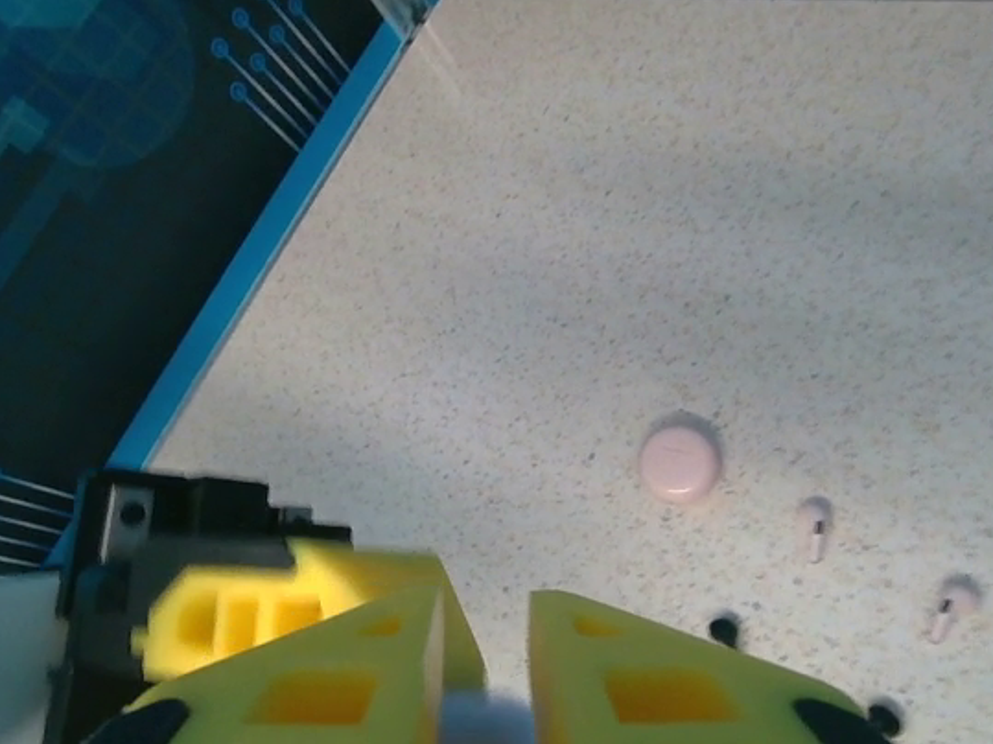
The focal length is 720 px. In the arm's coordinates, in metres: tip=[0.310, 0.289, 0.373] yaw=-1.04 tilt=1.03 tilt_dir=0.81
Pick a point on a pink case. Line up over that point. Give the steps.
Pink case: at (678, 461)
Where the gripper would land: (774, 718)
Offset right in the image ≈ -0.027 m
Offset up in the image ≈ 0.142 m
Image right, in the arm's axes = (cos(yaw), sin(yaw)) = (cos(-1.04), sin(-1.04)) = (0.506, -0.862)
Image up, in the arm's axes = (-sin(yaw), cos(yaw)) = (0.862, 0.506)
Move = offset right · image right + offset up · image up = -0.027 · (0.506, -0.862) + 0.142 · (0.862, 0.506) = (0.109, 0.095) m
Goal = tip + move = (0.310, 0.289) + (0.109, 0.095) = (0.419, 0.384) m
Distance to move = √(0.109² + 0.095²) = 0.145 m
Lined up before the move (within 0.02 m)? 0.145 ≥ 0.02, so no
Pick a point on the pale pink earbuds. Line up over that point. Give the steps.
Pale pink earbuds: at (815, 527)
Where the gripper would land: (774, 718)
Offset right in the image ≈ 0.040 m
Offset up in the image ≈ 0.095 m
Image right, in the arm's axes = (cos(yaw), sin(yaw)) = (cos(-1.04), sin(-1.04)) = (0.506, -0.862)
Image up, in the arm's axes = (-sin(yaw), cos(yaw)) = (0.862, 0.506)
Move = offset right · image right + offset up · image up = 0.040 · (0.506, -0.862) + 0.095 · (0.862, 0.506) = (0.102, 0.014) m
Goal = tip + move = (0.310, 0.289) + (0.102, 0.014) = (0.412, 0.303) m
Distance to move = √(0.102² + 0.014²) = 0.103 m
Lined up before the move (within 0.02 m)? 0.103 ≥ 0.02, so no
